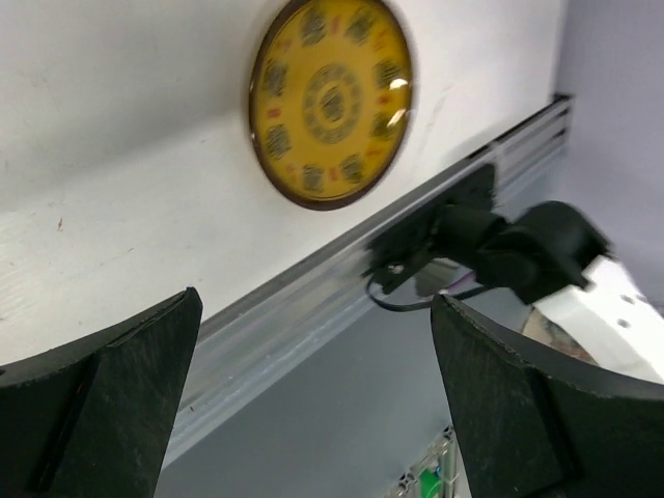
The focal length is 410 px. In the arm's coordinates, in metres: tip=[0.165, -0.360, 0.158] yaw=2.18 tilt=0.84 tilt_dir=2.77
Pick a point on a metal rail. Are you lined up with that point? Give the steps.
Metal rail: pixel (311, 301)
Where the gripper would land if lowered vertically: (162, 202)
Gap right in the picture ~ 0.115 m
Gap up in the picture ~ -0.120 m
Picture right, in the arm's axes = (cos(yaw), sin(yaw)) = (cos(2.18), sin(2.18)) = (-0.572, 0.820)
Picture up, in the arm's axes = (-sin(yaw), cos(yaw)) = (-0.820, -0.572)
Move = gap right * picture right + gap up * picture up = 0.115 * (-0.572, 0.820) + (-0.120) * (-0.820, -0.572) = (0.033, 0.163) m
New position = tip + move = (0.165, -0.360) + (0.033, 0.163) = (0.198, -0.197) m
Distance to move = sqrt(0.033**2 + 0.163**2) = 0.166 m
Lined up (within 0.02 m)? 0.166 >= 0.02, so no
